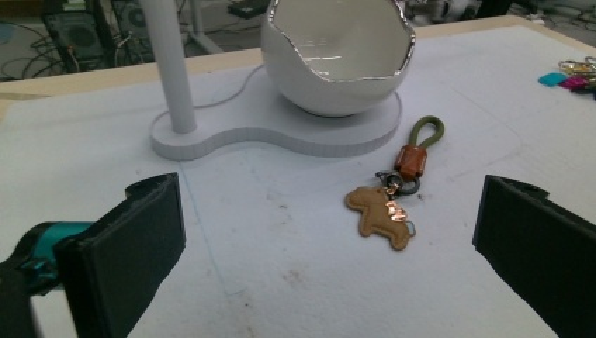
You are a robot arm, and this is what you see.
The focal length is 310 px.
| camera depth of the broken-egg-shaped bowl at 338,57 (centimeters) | 31.9 |
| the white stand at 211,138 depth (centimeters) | 25.9 |
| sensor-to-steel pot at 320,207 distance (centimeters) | Steel pot not visible |
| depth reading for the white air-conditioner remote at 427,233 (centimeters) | No white air-conditioner remote visible |
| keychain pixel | 392,186 |
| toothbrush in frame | N |
